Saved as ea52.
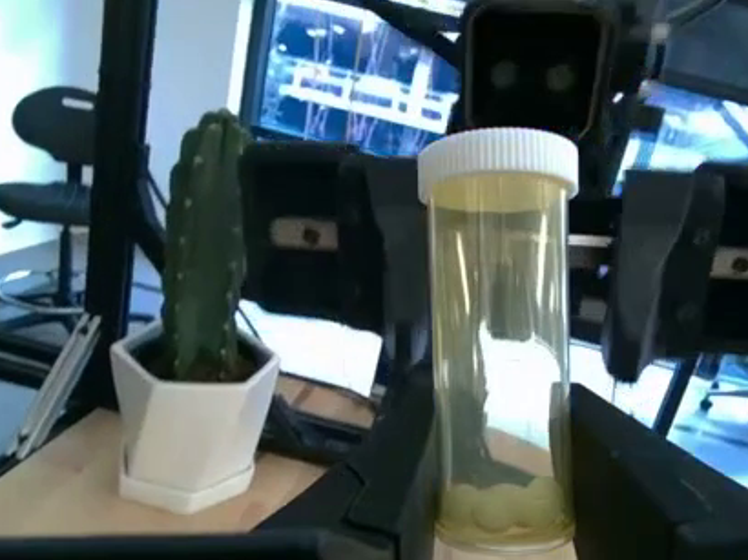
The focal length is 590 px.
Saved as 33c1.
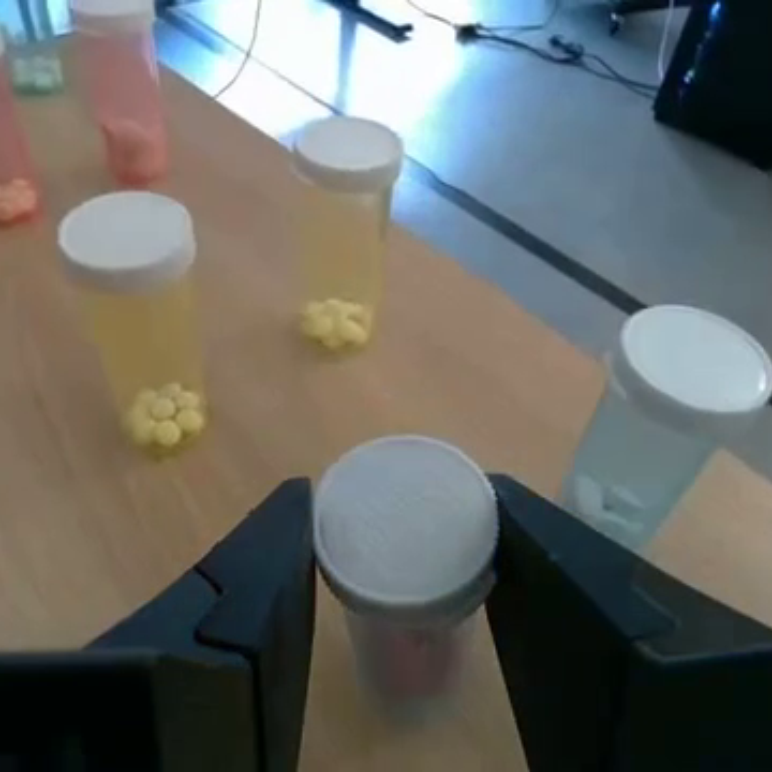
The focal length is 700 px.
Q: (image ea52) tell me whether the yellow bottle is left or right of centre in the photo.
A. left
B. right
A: B
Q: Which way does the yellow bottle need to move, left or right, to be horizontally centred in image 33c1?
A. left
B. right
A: B
